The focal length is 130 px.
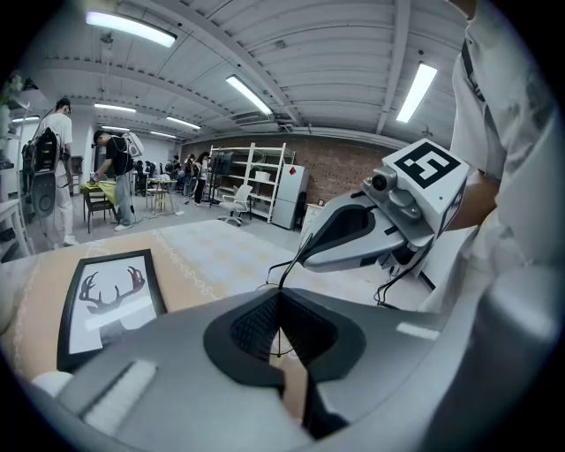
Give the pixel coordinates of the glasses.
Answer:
(298, 257)

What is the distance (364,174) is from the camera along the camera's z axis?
266.8cm

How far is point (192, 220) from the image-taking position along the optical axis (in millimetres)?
2442

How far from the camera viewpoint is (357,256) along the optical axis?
0.360 ft

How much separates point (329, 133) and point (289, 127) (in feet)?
3.478

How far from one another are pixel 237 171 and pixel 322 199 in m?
2.894

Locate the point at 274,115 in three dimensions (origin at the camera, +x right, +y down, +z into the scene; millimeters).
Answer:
(-82, -2842, 2953)

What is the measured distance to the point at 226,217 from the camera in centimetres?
283.6

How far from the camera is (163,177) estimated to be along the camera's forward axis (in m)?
2.232

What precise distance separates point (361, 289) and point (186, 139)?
7.320 meters

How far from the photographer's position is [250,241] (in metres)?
0.386

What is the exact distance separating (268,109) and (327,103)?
119.9 centimetres

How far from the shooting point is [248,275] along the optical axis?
0.244 m

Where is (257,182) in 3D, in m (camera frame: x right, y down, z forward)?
(-0.613, -1.224, 3.947)

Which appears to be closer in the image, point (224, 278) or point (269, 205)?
point (224, 278)

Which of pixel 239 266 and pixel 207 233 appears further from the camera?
pixel 207 233

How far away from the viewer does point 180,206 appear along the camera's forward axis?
3.067 m

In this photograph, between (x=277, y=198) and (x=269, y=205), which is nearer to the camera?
(x=277, y=198)
